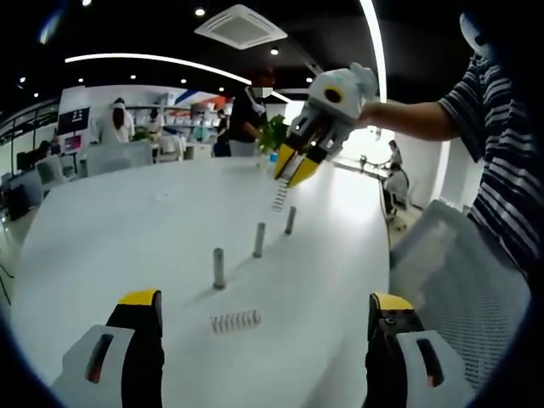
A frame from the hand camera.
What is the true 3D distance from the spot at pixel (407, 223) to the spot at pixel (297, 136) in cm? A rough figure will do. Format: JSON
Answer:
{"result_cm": 365}
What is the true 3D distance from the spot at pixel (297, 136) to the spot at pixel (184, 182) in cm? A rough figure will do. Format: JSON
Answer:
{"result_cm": 54}
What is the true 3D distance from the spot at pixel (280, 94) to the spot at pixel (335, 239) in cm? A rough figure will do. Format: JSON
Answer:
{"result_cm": 608}
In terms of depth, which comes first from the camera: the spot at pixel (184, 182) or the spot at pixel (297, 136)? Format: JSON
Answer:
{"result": "spot at pixel (297, 136)"}
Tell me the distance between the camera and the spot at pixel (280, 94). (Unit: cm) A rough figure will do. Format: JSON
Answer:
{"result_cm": 504}
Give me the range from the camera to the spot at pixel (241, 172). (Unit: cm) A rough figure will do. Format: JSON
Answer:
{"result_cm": 91}
